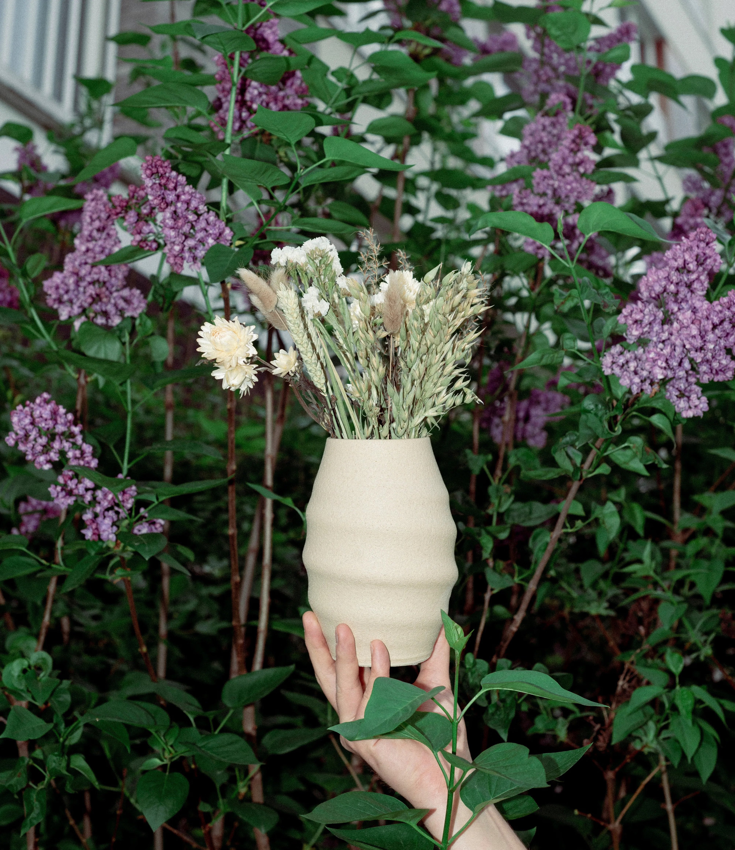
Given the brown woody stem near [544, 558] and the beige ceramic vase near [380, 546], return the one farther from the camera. the brown woody stem
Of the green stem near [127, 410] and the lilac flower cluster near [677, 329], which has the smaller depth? the lilac flower cluster
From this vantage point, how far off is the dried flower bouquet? 0.764 m
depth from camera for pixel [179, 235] 0.892 m
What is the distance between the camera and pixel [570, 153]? 1.044 m
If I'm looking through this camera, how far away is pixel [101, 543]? 0.937 m
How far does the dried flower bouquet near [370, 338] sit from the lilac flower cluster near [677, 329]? 0.246 m
